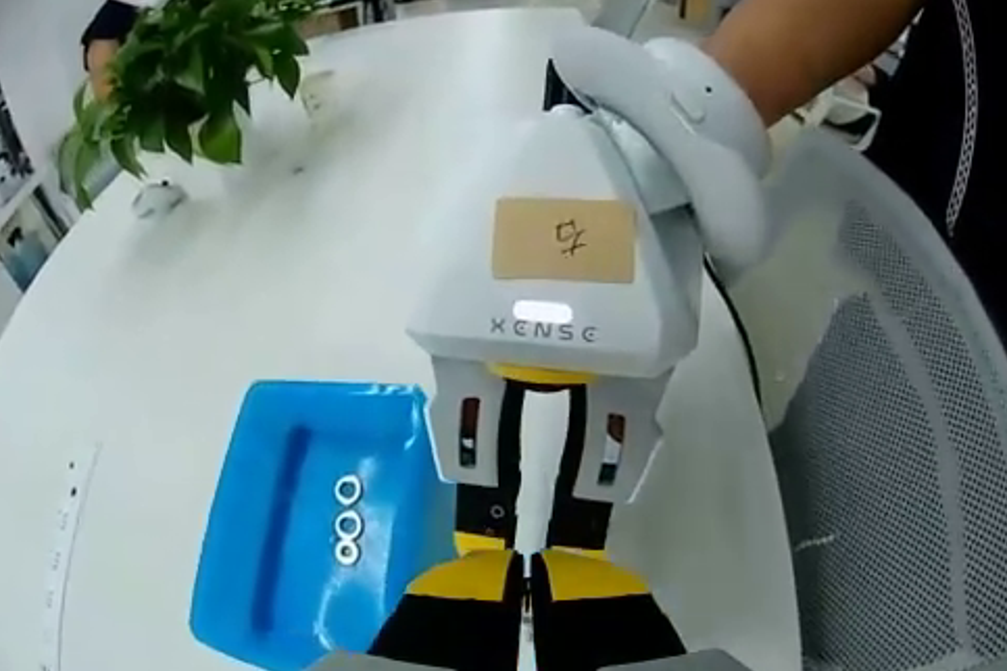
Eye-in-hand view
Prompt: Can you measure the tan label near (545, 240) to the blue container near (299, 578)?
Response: Somewhere around 25.1 cm.

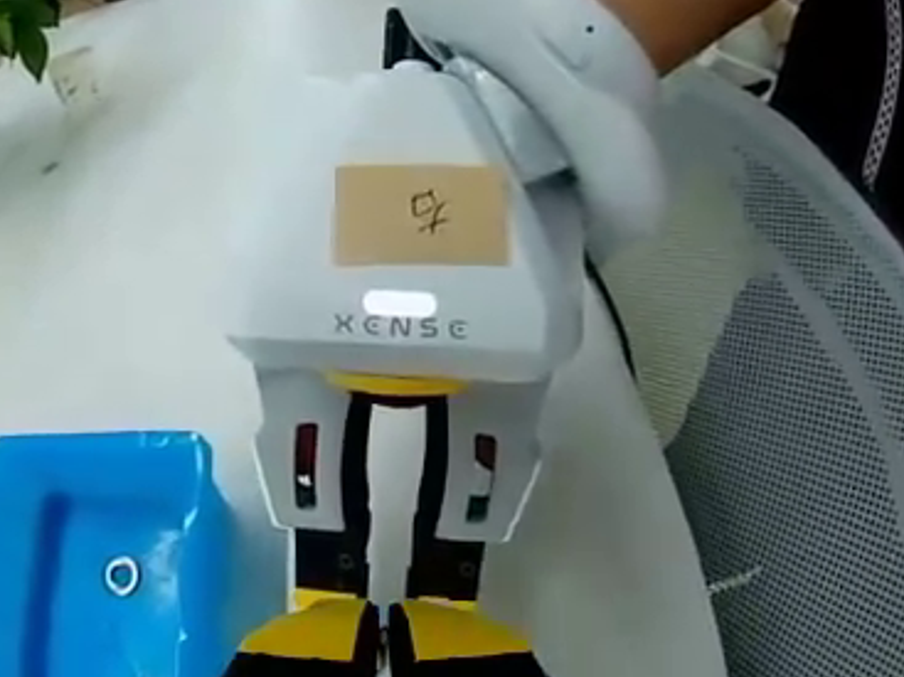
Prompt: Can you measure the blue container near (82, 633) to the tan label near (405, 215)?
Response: Somewhere around 23.3 cm.

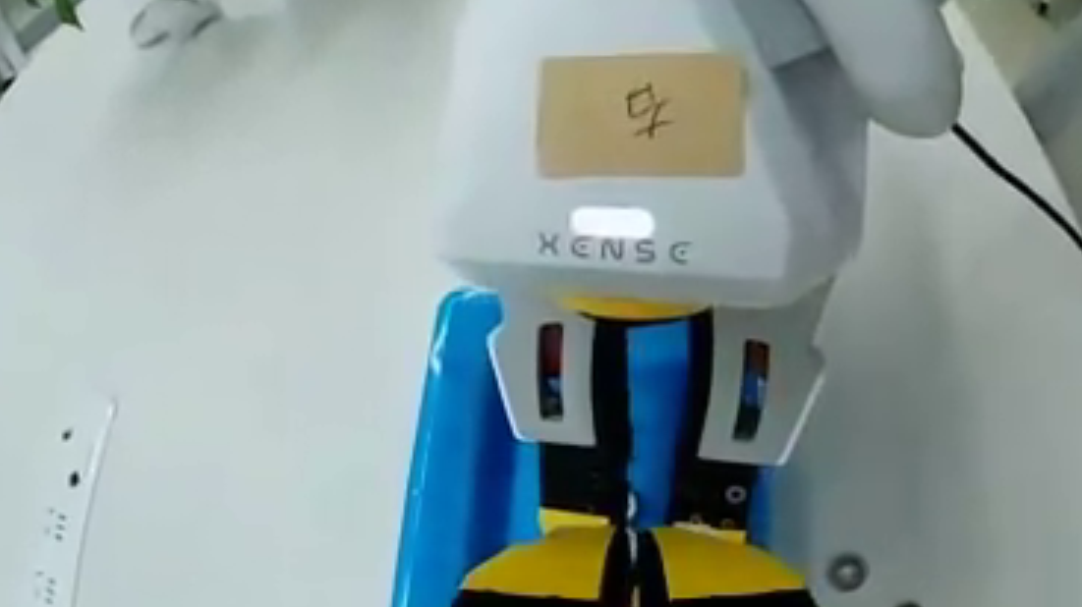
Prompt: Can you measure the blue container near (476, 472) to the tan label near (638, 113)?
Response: Somewhere around 20.7 cm.

